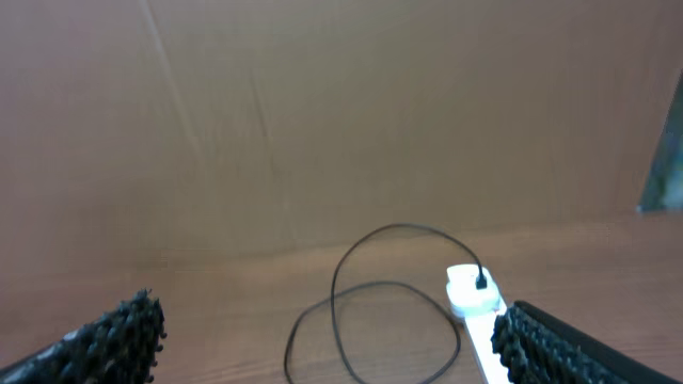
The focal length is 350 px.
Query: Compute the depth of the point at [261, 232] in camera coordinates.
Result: ~721 millimetres
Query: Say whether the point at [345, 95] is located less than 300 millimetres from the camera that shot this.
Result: no
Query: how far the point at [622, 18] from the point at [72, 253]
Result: ~1127 millimetres
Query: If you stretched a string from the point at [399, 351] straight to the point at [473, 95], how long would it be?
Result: ~417 millimetres
